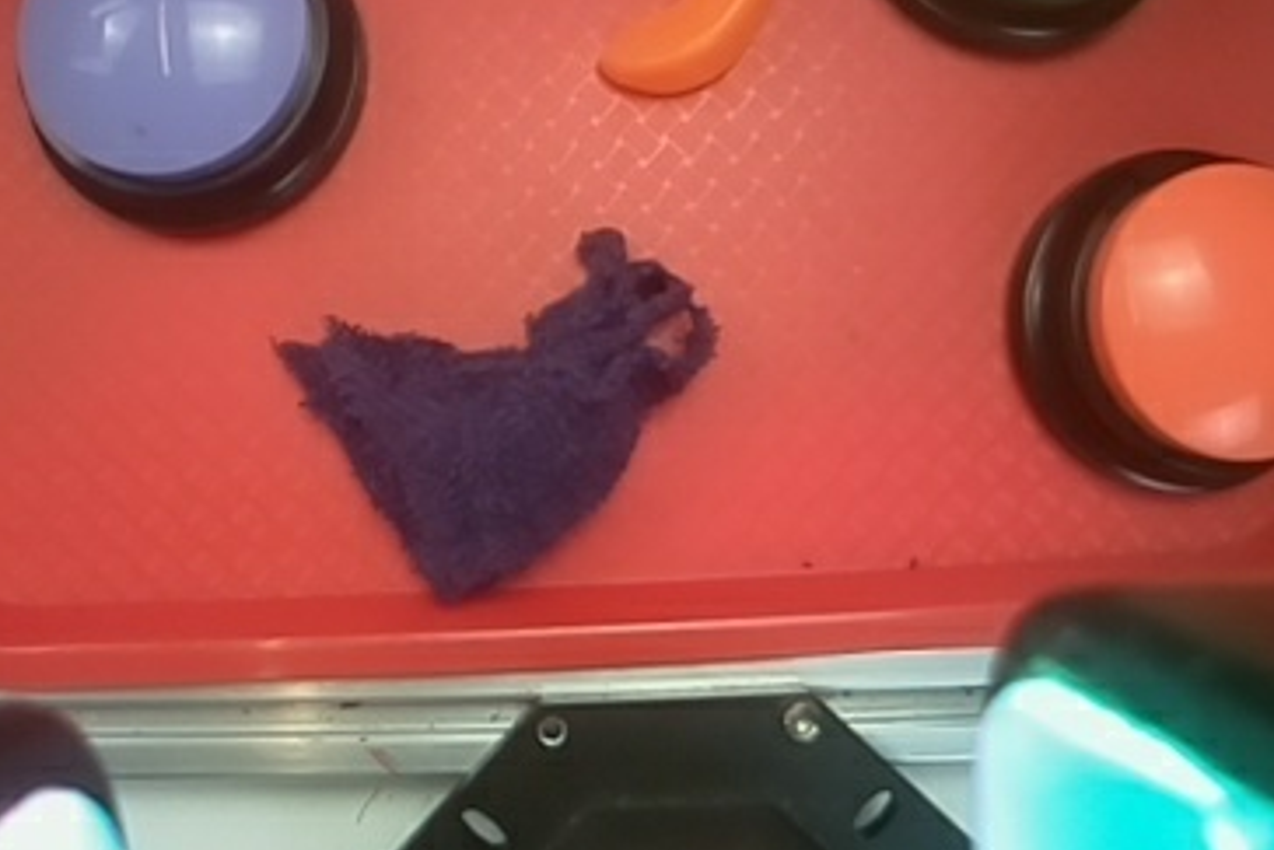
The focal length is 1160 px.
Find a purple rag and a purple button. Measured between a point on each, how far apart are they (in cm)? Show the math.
Purple rag: pixel (502, 411), depth ≈ 28.0 cm
Purple button: pixel (166, 36), depth ≈ 26.8 cm
Offset in the image plane ≈ 11.8 cm
Depth offset = 28.0 - 26.8 = 1.2 cm
Distance = √(offset in the image plane² + depth offset²) = √(11.8² + 1.2²) = 11.9 cm
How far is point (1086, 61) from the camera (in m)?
0.301
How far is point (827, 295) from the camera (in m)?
0.295
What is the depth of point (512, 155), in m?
0.297
